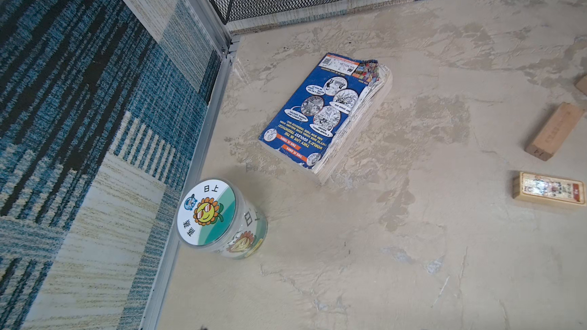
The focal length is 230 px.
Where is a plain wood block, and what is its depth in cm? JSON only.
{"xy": [543, 148], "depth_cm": 27.5}
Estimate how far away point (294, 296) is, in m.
0.291
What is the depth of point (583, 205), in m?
0.245
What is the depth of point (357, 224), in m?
0.307
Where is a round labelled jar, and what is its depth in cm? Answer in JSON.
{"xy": [220, 222], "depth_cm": 25.5}
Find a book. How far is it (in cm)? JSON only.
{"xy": [315, 128], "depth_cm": 34.4}
